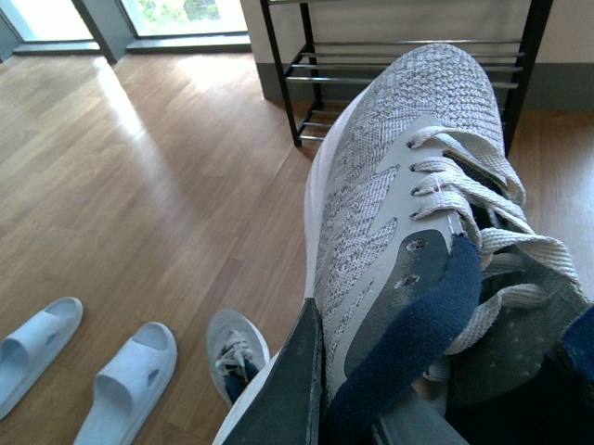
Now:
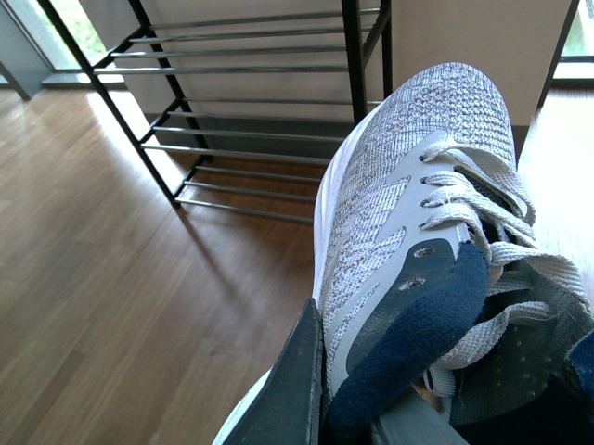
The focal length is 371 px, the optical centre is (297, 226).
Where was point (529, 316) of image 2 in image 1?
moved
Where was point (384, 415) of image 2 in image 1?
on the gripper
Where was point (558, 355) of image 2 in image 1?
on the gripper
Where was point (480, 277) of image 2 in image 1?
on the gripper
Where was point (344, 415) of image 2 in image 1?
on the gripper
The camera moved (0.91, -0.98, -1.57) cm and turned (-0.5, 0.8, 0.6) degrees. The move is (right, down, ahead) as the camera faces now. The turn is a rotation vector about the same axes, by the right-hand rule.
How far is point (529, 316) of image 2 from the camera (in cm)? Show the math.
Match in image 1: it moved, so can't triangulate
Depth by eye ≈ 10.0 cm
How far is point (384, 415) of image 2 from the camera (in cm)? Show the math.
Match in image 1: it moves with the camera, so can't triangulate
Depth by eye ≈ 6.1 cm
